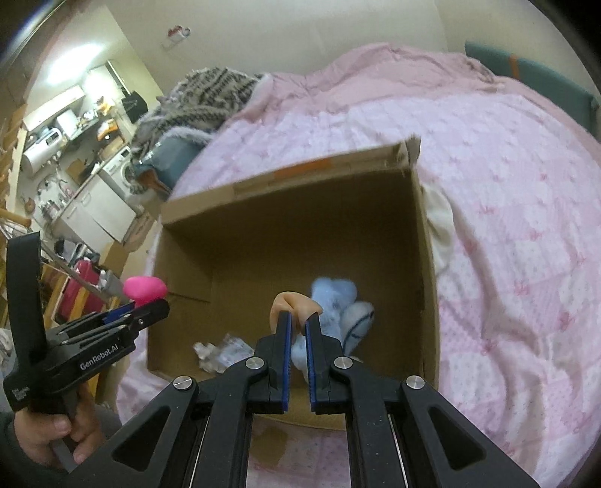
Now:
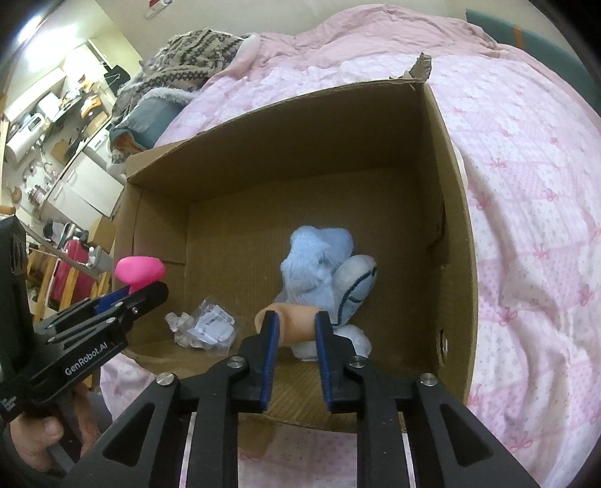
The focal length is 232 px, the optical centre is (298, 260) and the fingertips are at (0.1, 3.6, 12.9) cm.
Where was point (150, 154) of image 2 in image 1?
[181, 204]
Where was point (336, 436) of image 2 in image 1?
[340, 446]
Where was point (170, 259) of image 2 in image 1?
[197, 296]
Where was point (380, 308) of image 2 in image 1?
[376, 343]
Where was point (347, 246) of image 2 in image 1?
[352, 294]
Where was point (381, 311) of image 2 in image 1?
[377, 346]
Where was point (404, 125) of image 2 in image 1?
[397, 198]
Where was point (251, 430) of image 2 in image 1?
[266, 445]
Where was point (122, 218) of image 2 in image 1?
[156, 257]
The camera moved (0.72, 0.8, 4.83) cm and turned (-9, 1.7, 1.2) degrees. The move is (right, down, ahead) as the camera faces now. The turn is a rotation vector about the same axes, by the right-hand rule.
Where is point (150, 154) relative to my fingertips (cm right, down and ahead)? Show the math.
Match in image 1: (181, 204)
Lens distortion: too large to triangulate
Estimated depth ≈ 22.0 cm
Right of the camera ≈ -18.3 cm
Down from the camera ≈ -13.1 cm
Offset = (right, down, depth) − fingertips = (-18.3, -13.1, 22.0) − (0.1, 3.6, 12.9) = (-18.4, -16.7, 9.1) cm
Would the fingertips close on that exact spot? no
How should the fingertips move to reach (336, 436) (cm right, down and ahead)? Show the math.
Match in image 1: (340, 446)
Lens distortion: too large to triangulate
Estimated depth ≈ 14.8 cm
Right of the camera ≈ 3.1 cm
Down from the camera ≈ 14.4 cm
Offset = (right, down, depth) − fingertips = (3.1, 14.4, 14.8) − (0.1, 3.6, 12.9) = (3.0, 10.8, 1.9) cm
Would the fingertips close on that exact spot? no
